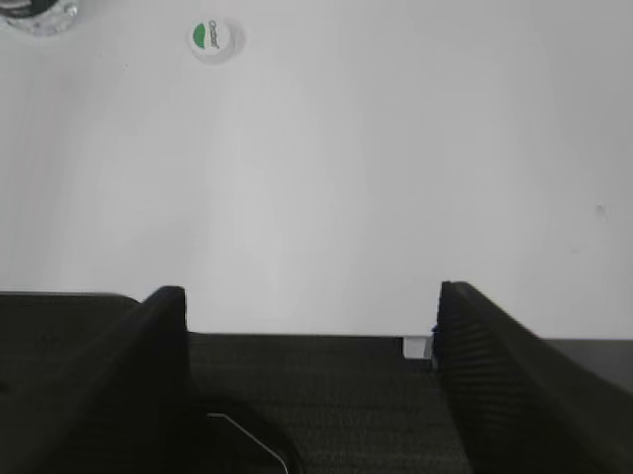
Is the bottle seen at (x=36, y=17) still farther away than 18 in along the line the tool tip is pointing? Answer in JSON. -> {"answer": false}
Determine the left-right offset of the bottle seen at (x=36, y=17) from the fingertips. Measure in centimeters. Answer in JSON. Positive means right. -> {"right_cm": -18.9}
